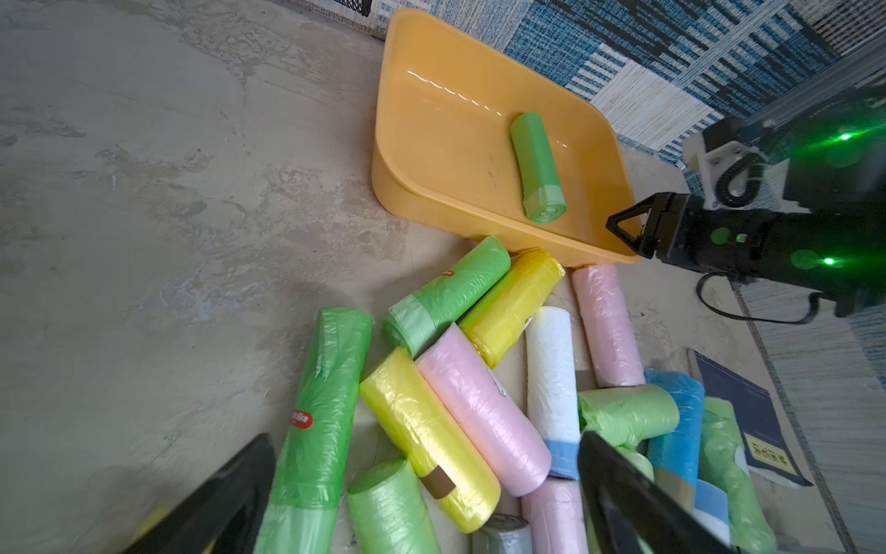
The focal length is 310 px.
The yellow roll located at x=512, y=303 sits 290 millimeters from the camera.
Depth-wise, along the approach, the green roll located at x=445, y=292 lies in front of the fingers by 169 millimeters.
Along where the gripper points, the separation between its tips and the pink roll located at x=606, y=326 is 224 millimeters.
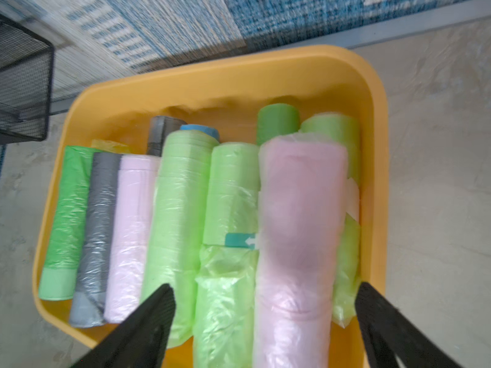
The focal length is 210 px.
The pink roll located at x=301, y=223 sits 117 millimeters from the camera.
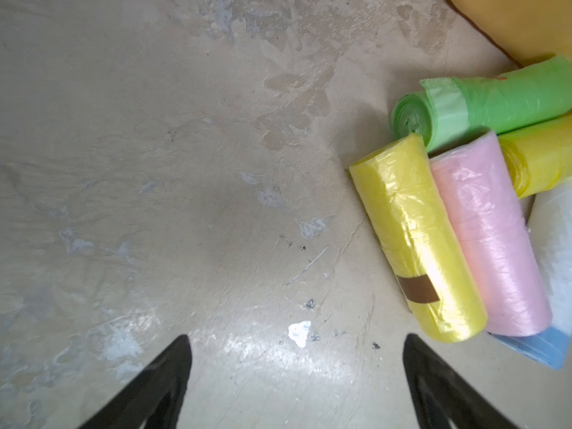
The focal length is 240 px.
The loose rolls sits 157 millimeters from the camera.
